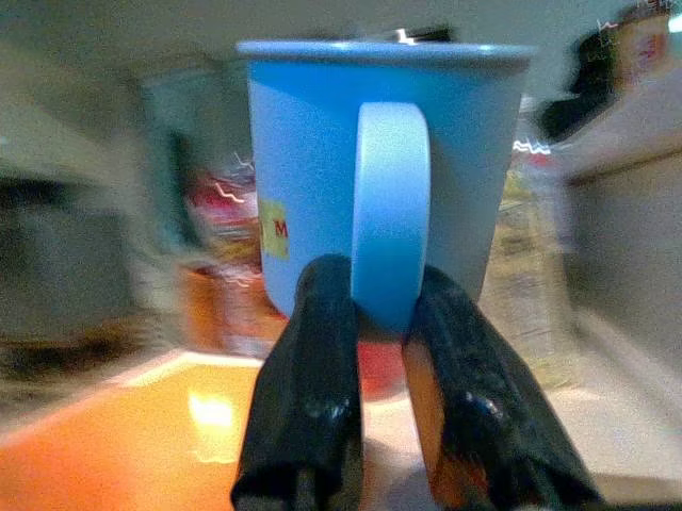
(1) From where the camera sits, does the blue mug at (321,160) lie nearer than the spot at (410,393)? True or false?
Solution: false
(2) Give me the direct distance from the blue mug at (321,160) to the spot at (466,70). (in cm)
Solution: about 3.7 cm
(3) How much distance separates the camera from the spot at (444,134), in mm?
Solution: about 95 mm
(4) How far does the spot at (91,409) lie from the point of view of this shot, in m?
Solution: about 0.280 m
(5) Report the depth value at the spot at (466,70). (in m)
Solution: about 0.092 m
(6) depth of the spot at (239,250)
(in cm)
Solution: about 52.3 cm
